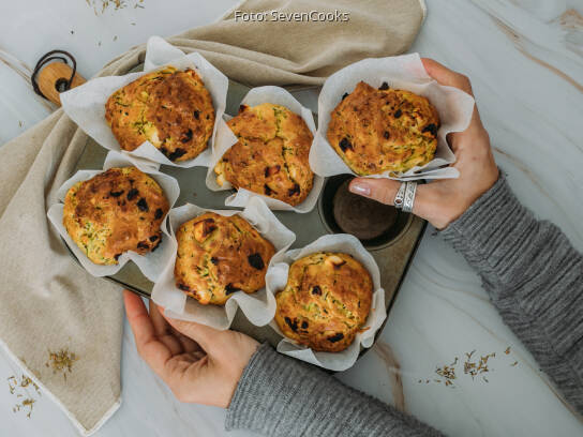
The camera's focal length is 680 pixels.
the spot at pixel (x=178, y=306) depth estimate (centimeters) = 47.4
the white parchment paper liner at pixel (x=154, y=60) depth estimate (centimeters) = 51.3
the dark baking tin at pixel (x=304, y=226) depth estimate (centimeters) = 50.2
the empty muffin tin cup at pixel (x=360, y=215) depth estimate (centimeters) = 51.7
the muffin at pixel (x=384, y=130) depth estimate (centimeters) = 45.5
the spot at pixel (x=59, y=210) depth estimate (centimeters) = 49.3
